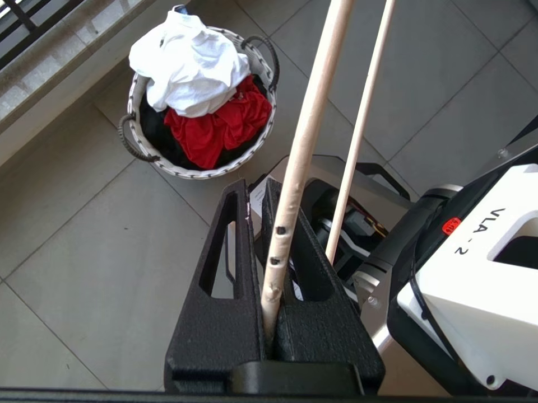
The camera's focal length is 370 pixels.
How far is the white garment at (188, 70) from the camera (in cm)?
85.1
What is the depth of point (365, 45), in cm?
127.2
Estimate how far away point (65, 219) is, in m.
1.18
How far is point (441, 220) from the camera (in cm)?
39.8
